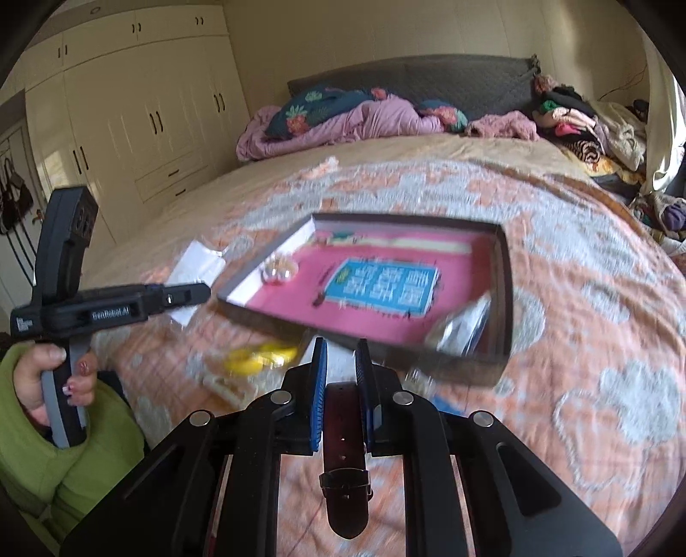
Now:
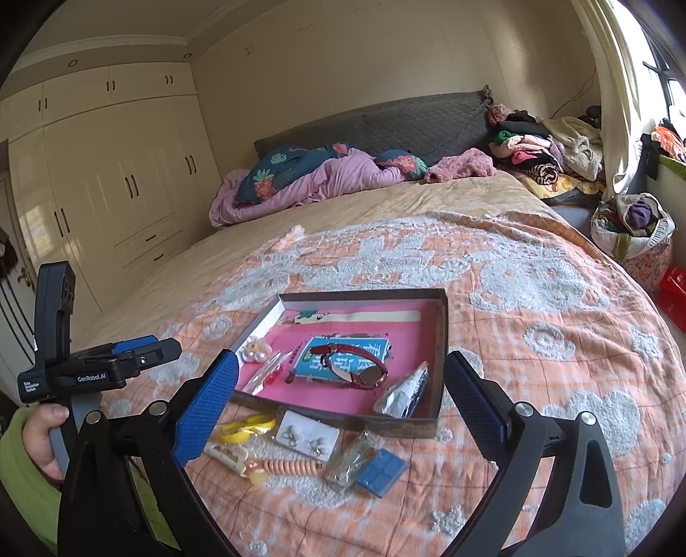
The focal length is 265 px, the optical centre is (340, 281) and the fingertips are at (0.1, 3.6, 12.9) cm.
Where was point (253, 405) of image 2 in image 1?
[270, 330]
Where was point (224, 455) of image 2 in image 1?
[228, 391]
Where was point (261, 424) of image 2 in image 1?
[279, 352]
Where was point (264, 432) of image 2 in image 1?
[281, 363]
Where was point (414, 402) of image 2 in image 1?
[477, 336]
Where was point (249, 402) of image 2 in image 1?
[265, 327]
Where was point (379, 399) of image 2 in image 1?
[432, 330]
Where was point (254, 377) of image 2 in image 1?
[276, 298]
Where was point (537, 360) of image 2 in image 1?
[596, 317]
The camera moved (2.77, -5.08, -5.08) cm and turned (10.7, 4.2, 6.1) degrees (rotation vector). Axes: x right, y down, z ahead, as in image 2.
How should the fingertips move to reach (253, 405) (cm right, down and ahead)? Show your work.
In image 1: (270, 330)
Lens distortion: too large to triangulate
Depth ≈ 29.3 cm
Right of the camera ≈ -11.0 cm
Down from the camera ≈ 15.5 cm
Offset = (right, down, depth) − fingertips = (-11.0, 15.5, 29.3) − (0.1, 3.6, 12.9) = (-11.1, 11.9, 16.4) cm
If I closed now, would that point be between the fingertips? no
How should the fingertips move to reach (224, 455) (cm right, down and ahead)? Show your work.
In image 1: (228, 391)
Lens distortion: too large to triangulate
Depth ≈ 22.7 cm
Right of the camera ≈ -13.0 cm
Down from the camera ≈ 19.5 cm
Offset = (right, down, depth) − fingertips = (-13.0, 19.5, 22.7) − (0.1, 3.6, 12.9) = (-13.1, 15.9, 9.8) cm
If I closed now, would that point be between the fingertips? no
